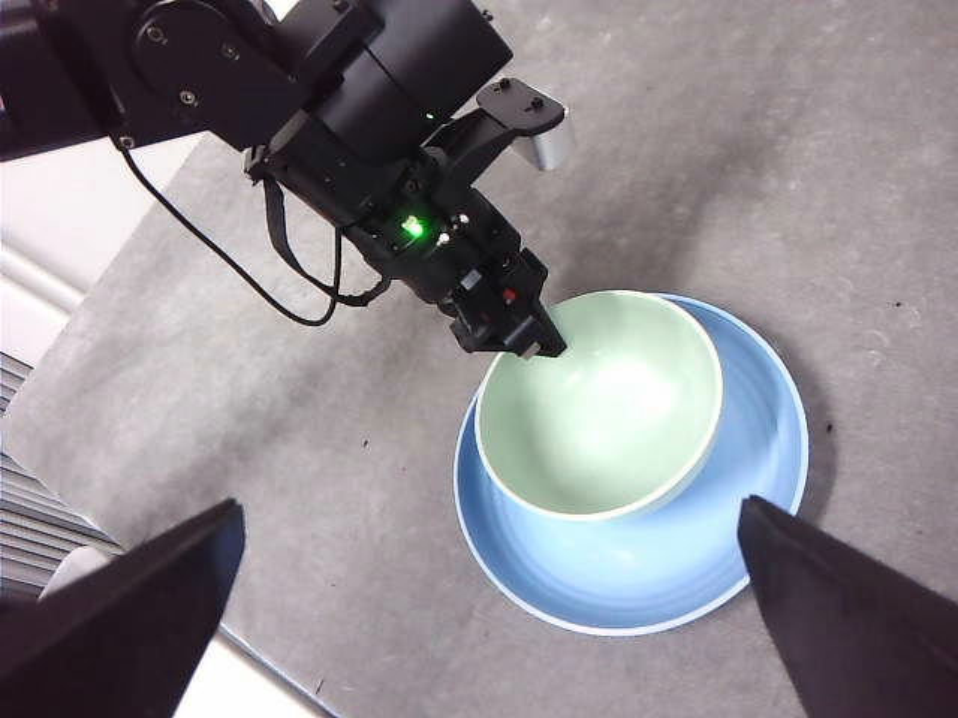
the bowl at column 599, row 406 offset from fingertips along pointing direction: 272 millimeters
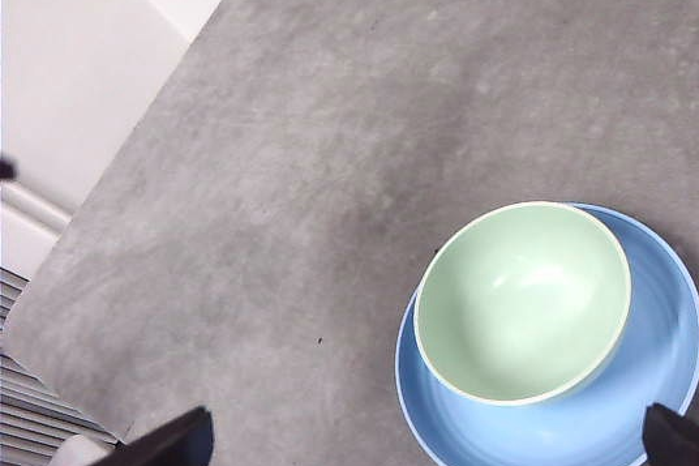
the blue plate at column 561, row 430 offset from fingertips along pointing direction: 200 millimeters
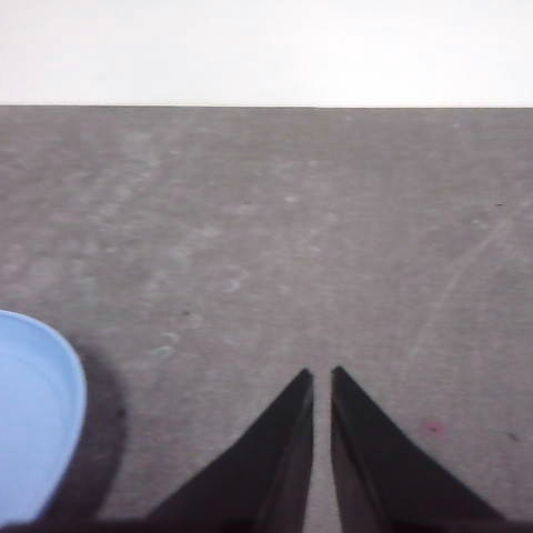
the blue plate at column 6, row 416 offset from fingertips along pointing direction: 107 millimeters
